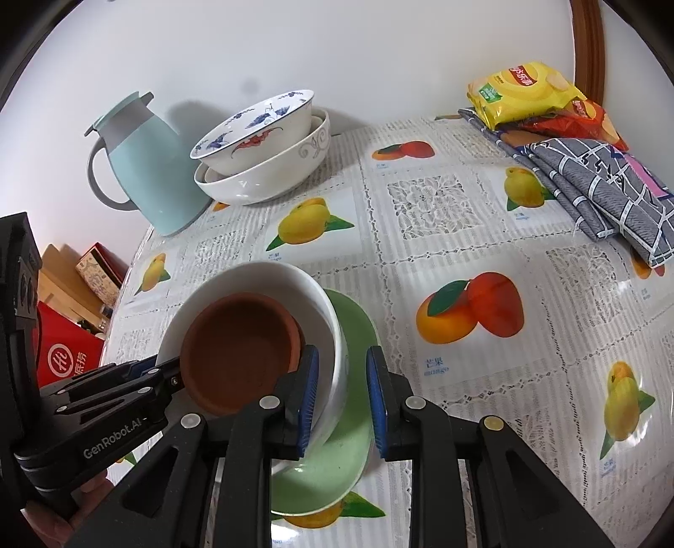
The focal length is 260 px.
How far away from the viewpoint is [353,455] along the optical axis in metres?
0.129

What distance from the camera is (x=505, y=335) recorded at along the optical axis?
154 mm

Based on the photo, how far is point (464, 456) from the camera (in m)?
0.062

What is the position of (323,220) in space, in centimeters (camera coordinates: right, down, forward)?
(-1.9, -6.7, 25.4)

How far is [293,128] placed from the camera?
0.248 meters

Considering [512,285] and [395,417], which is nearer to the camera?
[395,417]

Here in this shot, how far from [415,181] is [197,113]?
0.380m

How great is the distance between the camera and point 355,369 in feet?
0.459

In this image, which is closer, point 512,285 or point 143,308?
point 512,285

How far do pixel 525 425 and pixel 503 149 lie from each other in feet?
1.080

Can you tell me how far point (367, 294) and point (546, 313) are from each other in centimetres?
14.4

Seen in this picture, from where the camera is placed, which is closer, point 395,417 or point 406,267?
point 395,417

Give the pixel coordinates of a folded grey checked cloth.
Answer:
(606, 186)

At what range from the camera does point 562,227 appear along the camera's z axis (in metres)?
0.184

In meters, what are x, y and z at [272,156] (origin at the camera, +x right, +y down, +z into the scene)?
(-0.078, -0.146, 0.255)

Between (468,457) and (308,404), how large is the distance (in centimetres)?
5.6

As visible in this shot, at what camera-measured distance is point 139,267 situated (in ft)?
1.091

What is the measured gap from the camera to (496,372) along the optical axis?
14.3 centimetres
